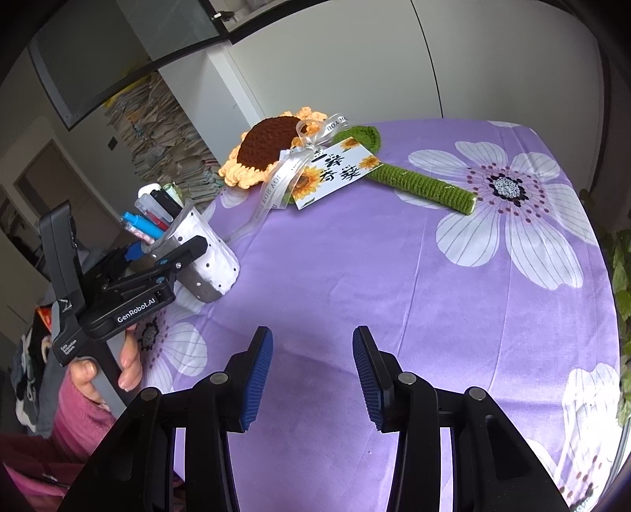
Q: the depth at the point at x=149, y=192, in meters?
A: 0.168 meters
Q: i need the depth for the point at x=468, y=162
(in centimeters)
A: 24.0 centimeters
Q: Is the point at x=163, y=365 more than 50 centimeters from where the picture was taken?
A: no
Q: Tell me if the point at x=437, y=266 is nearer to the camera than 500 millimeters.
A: yes
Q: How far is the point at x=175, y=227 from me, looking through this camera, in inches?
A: 7.5 inches
